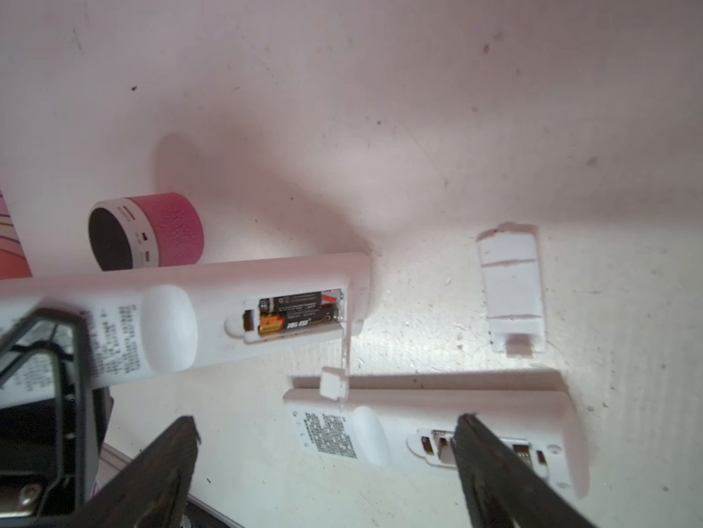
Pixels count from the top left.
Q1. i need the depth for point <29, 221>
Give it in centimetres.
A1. 36.9 centimetres

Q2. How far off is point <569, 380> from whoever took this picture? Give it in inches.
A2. 6.2 inches

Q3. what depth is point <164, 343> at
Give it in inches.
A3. 4.9 inches

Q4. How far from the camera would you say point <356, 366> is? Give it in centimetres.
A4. 20.8 centimetres

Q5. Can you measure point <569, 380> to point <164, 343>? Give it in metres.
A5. 0.196 metres

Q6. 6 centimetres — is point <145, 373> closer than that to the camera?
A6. no

